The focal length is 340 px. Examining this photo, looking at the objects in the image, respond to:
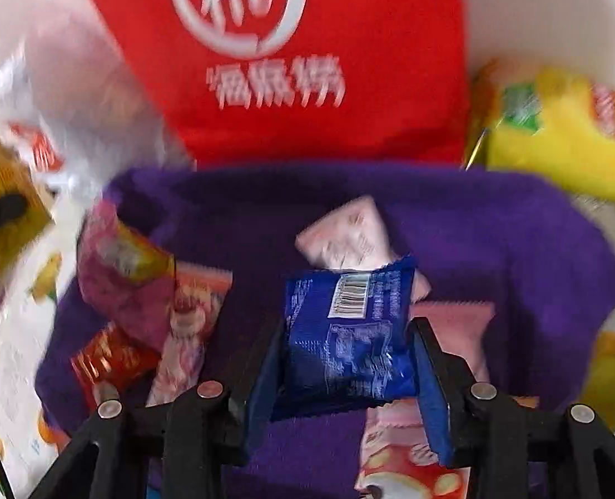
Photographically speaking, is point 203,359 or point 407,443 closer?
point 407,443

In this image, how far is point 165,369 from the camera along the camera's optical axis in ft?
0.600

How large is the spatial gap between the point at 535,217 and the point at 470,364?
0.294ft

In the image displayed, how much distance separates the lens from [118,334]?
7.97 inches

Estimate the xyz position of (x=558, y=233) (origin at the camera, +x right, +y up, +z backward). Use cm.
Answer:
(13.0, 0.7, -14.3)

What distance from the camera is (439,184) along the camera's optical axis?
0.183 metres

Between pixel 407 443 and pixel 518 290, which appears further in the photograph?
pixel 518 290

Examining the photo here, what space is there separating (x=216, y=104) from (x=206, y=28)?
61 millimetres

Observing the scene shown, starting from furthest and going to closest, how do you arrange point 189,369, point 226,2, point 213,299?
point 213,299 > point 189,369 > point 226,2

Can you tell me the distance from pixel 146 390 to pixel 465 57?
0.874 ft

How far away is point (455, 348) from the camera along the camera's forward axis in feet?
0.447

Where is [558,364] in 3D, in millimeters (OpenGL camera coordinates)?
(108, -53, -114)

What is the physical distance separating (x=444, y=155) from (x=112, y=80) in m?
0.278

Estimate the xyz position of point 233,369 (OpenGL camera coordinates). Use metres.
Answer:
(-0.021, -0.033, -0.089)

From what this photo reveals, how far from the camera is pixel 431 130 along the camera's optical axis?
173 millimetres

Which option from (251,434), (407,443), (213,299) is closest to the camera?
(251,434)

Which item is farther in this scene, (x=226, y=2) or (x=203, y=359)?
(x=203, y=359)

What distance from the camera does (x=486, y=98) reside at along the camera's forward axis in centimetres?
19.2

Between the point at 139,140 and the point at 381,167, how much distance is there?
221 mm

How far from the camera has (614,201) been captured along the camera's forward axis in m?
0.161

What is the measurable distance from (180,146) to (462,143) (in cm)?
25.0

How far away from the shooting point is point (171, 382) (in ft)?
0.583

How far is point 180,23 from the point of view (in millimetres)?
161
